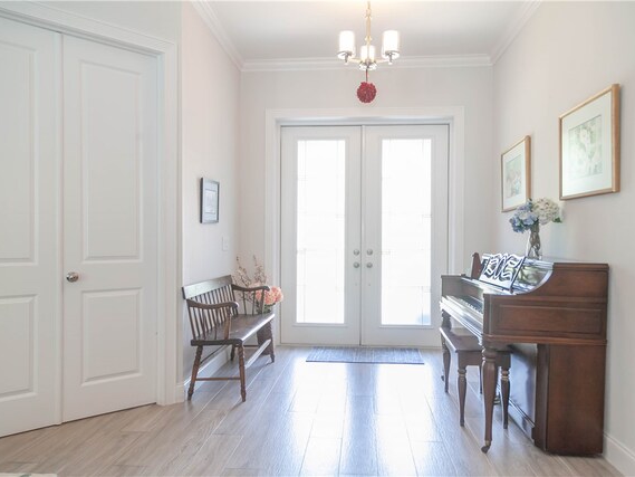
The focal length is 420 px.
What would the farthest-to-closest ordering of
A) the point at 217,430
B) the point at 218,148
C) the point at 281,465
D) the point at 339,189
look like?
the point at 339,189 → the point at 218,148 → the point at 217,430 → the point at 281,465

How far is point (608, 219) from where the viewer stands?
6.85 feet

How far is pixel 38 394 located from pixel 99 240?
3.13ft

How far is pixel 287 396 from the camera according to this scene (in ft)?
9.72

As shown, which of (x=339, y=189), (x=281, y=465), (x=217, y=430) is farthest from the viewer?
(x=339, y=189)

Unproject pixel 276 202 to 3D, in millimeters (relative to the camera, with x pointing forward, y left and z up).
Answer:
(4261, 423, 366)

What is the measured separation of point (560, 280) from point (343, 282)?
2.43 metres

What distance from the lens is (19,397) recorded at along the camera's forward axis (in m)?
2.38

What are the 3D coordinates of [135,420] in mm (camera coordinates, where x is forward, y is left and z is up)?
(2553, 1117, -1116)

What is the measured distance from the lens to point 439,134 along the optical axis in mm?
4213

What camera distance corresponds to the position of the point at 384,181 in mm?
4247

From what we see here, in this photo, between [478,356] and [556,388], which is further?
[478,356]

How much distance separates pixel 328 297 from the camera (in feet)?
14.2

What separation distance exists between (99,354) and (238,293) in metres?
1.58

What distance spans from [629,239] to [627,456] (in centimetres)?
101

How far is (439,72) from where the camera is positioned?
405 centimetres

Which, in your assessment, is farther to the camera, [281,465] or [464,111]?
[464,111]

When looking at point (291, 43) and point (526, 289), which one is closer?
point (526, 289)

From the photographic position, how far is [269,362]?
3.76 m

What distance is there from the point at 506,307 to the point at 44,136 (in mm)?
2737

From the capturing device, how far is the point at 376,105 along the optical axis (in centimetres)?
408

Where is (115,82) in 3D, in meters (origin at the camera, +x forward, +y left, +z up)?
(2.65, 1.29, 0.99)

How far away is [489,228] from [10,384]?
389 cm
